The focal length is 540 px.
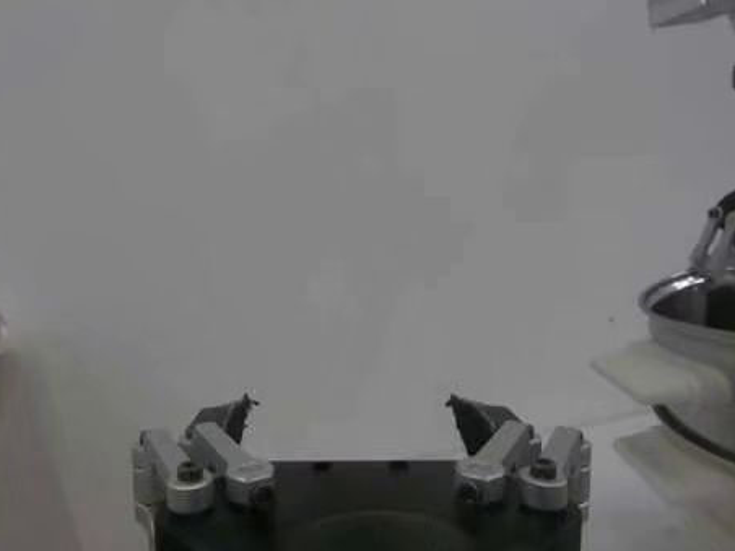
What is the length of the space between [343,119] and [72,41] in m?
0.33

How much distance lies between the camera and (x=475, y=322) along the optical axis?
27.60 inches

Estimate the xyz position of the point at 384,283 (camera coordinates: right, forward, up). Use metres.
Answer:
(0.020, 0.681, -0.010)

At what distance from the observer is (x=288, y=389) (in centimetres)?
68.5

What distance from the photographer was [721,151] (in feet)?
2.32

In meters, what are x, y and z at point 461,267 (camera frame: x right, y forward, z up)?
(0.116, 0.689, 0.010)

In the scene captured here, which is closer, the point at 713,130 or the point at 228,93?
the point at 228,93

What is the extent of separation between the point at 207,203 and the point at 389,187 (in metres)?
0.22

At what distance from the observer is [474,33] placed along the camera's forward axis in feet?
2.14

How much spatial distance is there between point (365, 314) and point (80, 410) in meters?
0.39

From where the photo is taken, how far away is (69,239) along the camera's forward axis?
2.055 ft

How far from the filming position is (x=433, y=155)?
667 millimetres

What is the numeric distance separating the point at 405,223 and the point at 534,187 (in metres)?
0.17

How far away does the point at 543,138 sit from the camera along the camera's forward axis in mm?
680

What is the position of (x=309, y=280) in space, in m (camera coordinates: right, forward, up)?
(-0.074, 0.669, -0.006)

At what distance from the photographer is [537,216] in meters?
0.69

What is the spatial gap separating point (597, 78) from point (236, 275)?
503 mm

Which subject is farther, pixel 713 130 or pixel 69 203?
pixel 713 130

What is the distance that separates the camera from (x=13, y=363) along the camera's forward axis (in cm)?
63.8

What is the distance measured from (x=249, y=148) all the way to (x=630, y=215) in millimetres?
484
